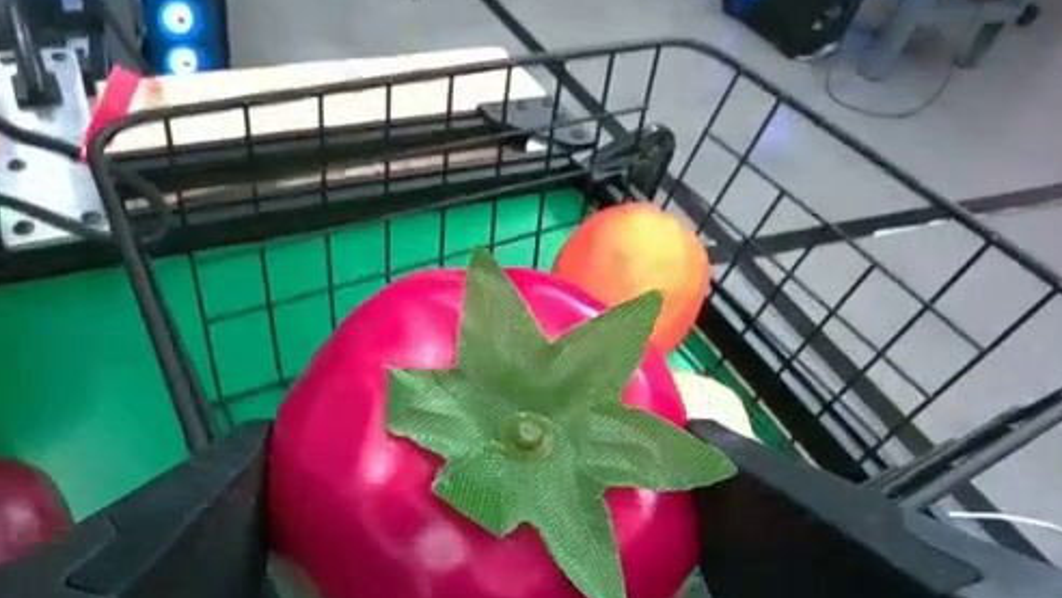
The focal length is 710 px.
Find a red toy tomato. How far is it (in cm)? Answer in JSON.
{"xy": [465, 493], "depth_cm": 8.3}
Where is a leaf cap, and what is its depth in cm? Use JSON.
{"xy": [529, 430], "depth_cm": 8.8}
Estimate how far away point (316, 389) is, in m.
0.098
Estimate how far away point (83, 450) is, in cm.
28.5
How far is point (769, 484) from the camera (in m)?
0.085
